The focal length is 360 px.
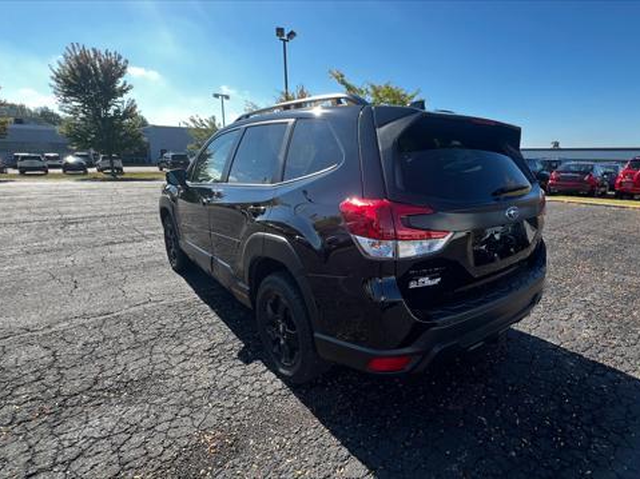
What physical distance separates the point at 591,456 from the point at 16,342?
442 cm

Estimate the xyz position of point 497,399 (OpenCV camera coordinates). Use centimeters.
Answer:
(121, 109, 234)

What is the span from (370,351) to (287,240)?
877 millimetres

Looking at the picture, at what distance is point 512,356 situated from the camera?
282 centimetres

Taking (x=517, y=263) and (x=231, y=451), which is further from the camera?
(x=517, y=263)

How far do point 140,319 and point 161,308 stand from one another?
268 mm

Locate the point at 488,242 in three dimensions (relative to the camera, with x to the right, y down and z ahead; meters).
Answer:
(1.03, 0.02, 2.11)

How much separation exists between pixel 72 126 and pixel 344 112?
1421 inches

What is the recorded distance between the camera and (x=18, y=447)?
2.23m

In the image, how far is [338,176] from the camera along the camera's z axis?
2.12m

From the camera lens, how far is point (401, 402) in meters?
2.39

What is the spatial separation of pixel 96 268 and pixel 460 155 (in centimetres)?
529

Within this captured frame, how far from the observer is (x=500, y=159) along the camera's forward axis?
2544mm

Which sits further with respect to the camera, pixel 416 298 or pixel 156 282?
pixel 156 282

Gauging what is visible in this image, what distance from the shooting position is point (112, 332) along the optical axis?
140 inches

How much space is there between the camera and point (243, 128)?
3.48 meters

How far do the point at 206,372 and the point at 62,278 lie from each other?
3.43m

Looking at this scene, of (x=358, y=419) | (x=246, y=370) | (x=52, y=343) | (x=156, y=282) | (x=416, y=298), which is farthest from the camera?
(x=156, y=282)

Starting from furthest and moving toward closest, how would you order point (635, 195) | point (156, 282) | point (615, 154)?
point (615, 154) → point (635, 195) → point (156, 282)

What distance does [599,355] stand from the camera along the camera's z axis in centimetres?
278

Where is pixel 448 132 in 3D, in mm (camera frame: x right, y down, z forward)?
(846, -700, 2288)

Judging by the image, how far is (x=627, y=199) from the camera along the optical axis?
13.1 m

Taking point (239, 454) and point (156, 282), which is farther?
point (156, 282)
